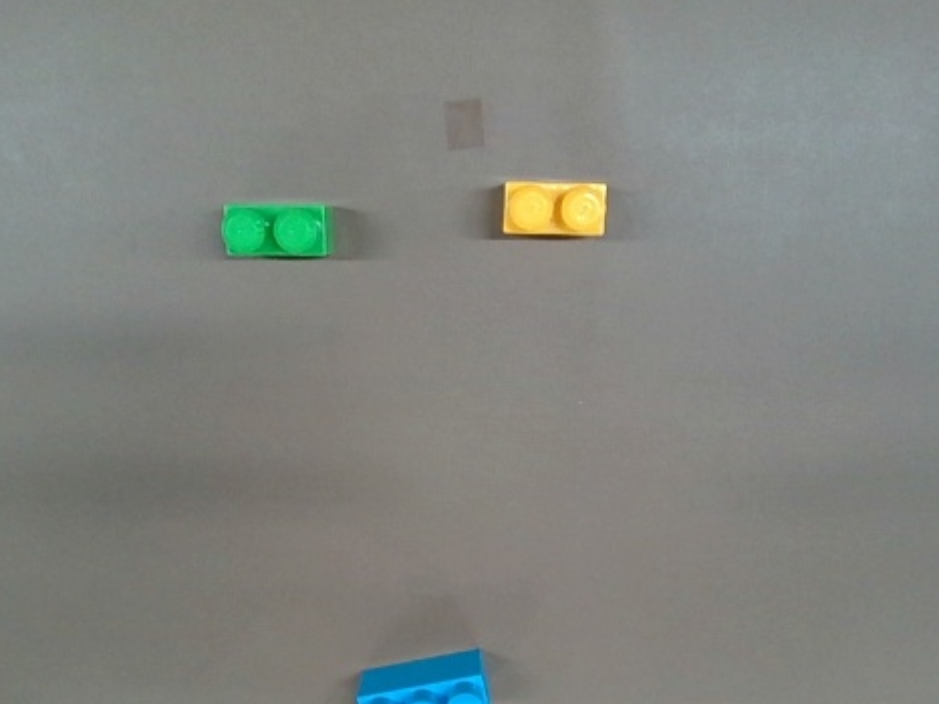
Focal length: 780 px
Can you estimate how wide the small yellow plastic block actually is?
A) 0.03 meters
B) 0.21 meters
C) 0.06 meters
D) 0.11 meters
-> A)
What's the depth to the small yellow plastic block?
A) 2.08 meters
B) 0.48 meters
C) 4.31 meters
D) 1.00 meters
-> B)
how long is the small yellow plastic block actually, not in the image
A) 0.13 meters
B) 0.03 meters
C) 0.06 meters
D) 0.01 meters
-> C)
